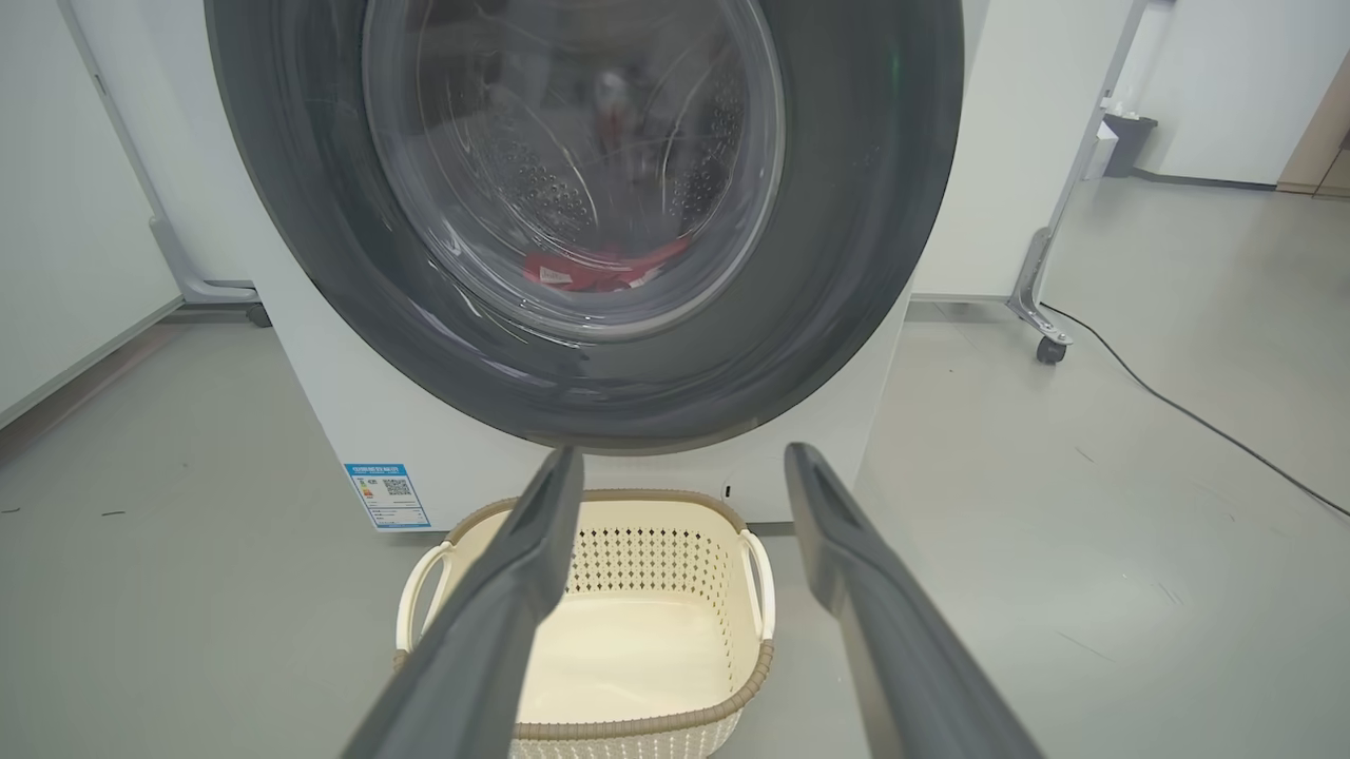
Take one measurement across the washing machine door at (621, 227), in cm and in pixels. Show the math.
Physical span ≈ 42.1 cm
Endpoints: (275, 227), (931, 227)
Span in the image = 931 − 275 = 656 px
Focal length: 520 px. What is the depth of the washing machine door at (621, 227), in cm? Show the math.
Depth = focal length × physical span / span in the image = 520 × 42.1 / 656 = 33.4 cm
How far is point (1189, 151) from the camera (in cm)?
225.3
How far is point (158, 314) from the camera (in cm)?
84.0
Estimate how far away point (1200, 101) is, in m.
2.156
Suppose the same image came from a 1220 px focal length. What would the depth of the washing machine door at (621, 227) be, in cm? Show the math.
Depth = focal length × physical span / span in the image = 1220 × 42.1 / 656 = 78.3 cm
